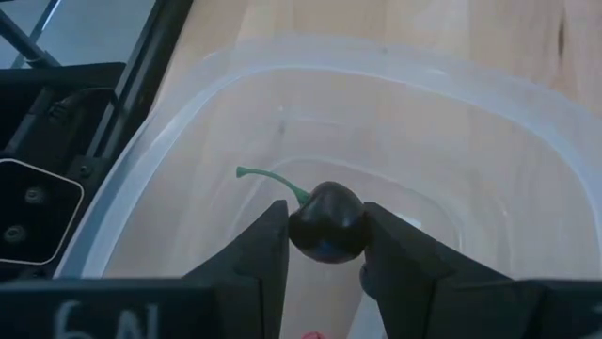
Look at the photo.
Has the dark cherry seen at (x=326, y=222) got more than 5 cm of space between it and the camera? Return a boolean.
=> true
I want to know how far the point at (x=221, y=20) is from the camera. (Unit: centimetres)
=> Seen from the camera, the point at (x=221, y=20) lies at a depth of 21.1 cm.
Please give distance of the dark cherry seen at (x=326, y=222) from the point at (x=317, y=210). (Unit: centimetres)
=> The straight-line distance between the dark cherry seen at (x=326, y=222) and the point at (x=317, y=210) is 0.5 cm.
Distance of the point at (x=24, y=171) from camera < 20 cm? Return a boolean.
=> true
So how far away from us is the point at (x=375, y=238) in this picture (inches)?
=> In this image, the depth of the point at (x=375, y=238) is roughly 3.6 in.
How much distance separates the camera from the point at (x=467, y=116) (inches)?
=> The estimated depth of the point at (x=467, y=116) from the camera is 5.7 in.
